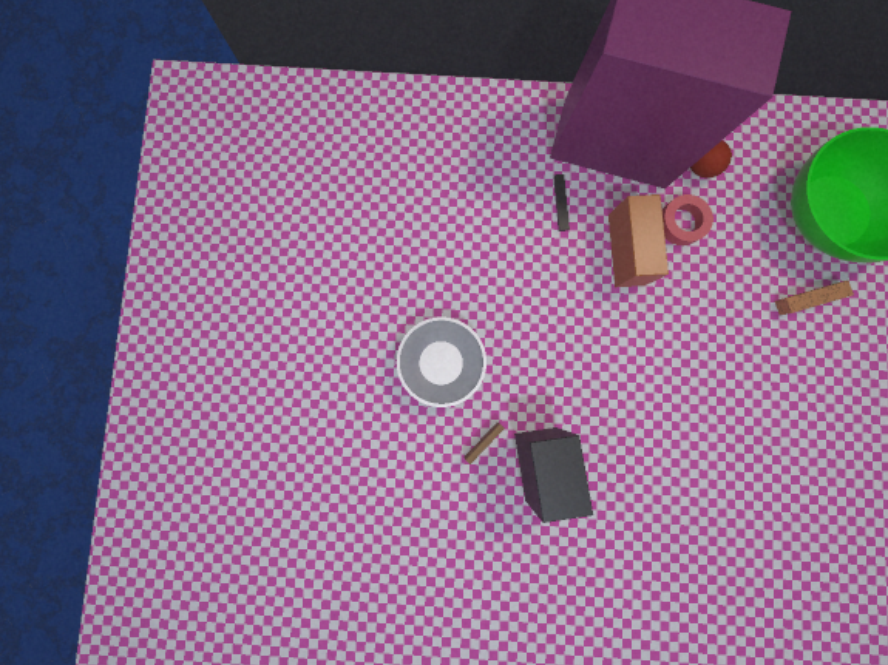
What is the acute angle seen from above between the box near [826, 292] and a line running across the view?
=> 16 deg
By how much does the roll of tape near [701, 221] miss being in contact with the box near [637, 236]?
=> 23 mm
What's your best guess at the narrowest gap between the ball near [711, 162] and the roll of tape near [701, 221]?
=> 25 mm
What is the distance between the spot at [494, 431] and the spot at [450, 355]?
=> 96 mm
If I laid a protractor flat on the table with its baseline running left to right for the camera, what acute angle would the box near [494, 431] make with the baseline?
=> 46 deg
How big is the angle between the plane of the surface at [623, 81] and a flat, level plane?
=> 90 deg
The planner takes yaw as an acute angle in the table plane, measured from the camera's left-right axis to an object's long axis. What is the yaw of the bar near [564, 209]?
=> 86 deg
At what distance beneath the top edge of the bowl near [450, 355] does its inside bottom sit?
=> 29 mm
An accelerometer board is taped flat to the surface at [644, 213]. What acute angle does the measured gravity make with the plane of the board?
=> 90 deg
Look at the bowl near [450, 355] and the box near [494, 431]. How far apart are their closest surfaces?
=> 43 mm
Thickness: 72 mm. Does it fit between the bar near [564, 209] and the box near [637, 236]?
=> nope
